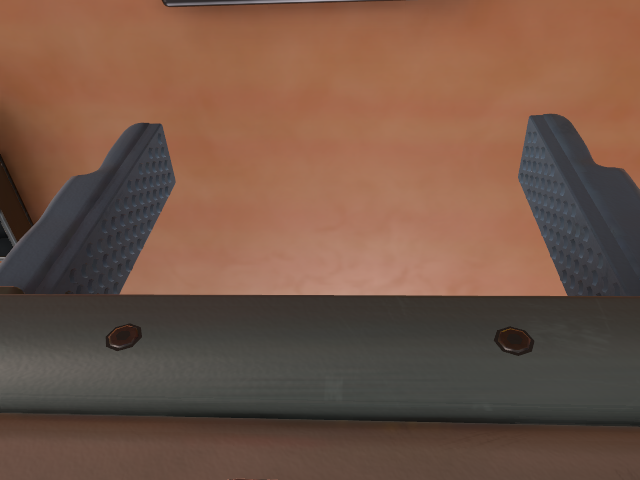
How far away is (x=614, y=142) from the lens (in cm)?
33.9

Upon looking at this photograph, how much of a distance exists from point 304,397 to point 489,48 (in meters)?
0.288

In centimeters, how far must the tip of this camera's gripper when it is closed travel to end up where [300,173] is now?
20.8

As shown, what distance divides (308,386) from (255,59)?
283 mm

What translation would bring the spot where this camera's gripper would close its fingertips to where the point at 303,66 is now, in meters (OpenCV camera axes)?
(-0.016, -0.073, 0.160)

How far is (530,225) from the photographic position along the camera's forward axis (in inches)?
15.07

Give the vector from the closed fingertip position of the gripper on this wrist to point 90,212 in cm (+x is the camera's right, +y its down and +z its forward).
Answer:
(-5.7, 2.0, -3.8)

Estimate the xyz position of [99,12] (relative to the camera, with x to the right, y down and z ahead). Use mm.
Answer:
(-121, -125, 309)

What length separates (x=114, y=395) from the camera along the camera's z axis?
67 mm

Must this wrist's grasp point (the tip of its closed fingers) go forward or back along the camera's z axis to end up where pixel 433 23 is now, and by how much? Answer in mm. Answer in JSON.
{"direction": "forward", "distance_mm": 140}

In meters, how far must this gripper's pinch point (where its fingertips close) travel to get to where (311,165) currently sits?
0.203

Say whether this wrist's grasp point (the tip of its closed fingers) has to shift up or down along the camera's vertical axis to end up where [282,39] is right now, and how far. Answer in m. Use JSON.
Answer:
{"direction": "up", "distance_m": 0.085}

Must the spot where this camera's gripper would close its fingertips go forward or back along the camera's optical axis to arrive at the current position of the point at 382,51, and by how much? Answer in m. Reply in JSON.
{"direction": "forward", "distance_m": 0.151}

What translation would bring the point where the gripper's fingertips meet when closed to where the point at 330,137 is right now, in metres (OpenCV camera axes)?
(0.000, -0.038, 0.188)

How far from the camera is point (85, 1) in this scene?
30.6cm

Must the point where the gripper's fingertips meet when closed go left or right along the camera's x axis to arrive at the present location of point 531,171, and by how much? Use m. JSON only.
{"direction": "right", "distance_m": 0.049}

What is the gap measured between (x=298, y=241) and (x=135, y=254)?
266 mm

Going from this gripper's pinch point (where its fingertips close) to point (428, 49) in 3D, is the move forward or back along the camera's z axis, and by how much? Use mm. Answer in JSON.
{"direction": "forward", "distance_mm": 149}

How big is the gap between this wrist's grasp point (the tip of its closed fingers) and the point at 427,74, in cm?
18.1

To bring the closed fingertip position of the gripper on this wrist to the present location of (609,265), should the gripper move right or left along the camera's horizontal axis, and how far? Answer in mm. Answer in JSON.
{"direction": "right", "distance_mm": 46}
